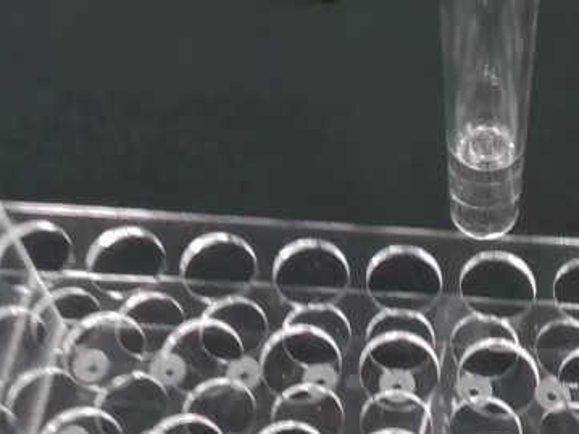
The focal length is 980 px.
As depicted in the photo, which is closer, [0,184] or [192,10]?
[0,184]

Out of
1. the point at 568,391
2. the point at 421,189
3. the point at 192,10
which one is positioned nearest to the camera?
the point at 568,391

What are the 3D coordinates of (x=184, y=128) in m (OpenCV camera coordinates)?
(-0.039, -0.034, 0.373)

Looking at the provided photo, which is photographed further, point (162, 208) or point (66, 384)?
point (162, 208)

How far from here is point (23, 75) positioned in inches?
15.43

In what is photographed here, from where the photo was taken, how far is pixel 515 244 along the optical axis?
0.335 metres

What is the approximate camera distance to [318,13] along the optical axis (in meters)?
0.402

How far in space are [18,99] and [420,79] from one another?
154 millimetres

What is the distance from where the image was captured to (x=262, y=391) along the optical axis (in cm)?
31.0

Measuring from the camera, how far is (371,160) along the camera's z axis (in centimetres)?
36.0

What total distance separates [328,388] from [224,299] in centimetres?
4.6

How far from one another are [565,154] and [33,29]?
0.216m

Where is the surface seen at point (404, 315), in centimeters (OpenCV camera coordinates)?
(3.7, 3.2, 32.2)

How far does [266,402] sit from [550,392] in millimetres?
88

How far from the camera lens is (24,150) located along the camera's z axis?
372 mm

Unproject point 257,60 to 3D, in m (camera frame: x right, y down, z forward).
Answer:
(-0.013, -0.062, 0.390)

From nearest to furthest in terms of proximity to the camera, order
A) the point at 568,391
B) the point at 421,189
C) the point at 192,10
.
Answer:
the point at 568,391, the point at 421,189, the point at 192,10

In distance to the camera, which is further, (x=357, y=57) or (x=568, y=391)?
(x=357, y=57)

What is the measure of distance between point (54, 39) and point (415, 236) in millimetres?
170

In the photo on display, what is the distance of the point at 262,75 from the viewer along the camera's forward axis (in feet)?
1.265

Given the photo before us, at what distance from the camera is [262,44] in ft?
1.295

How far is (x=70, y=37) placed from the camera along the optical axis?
0.401 m

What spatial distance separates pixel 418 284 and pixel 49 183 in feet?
0.454
